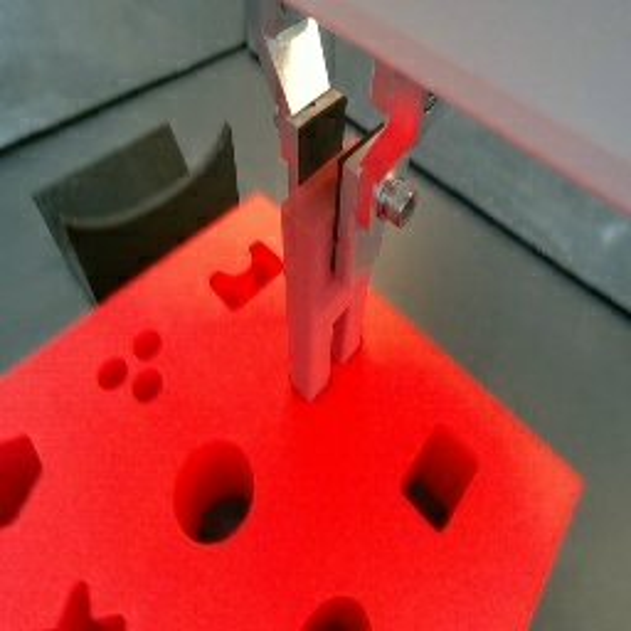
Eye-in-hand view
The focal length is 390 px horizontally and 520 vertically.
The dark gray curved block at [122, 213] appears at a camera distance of 9.8 inches.
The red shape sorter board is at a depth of 6.8 inches.
